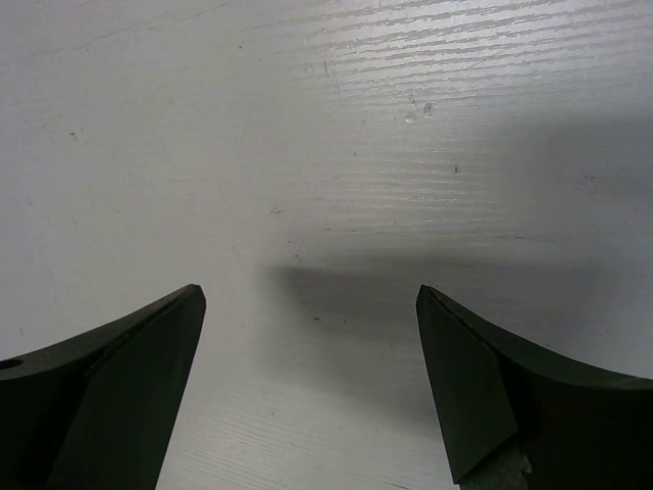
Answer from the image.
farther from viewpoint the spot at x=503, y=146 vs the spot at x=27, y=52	the spot at x=27, y=52
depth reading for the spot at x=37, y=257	10.4 inches
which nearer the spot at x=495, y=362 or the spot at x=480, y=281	the spot at x=495, y=362
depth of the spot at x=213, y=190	7.3 inches
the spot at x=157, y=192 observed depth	7.9 inches
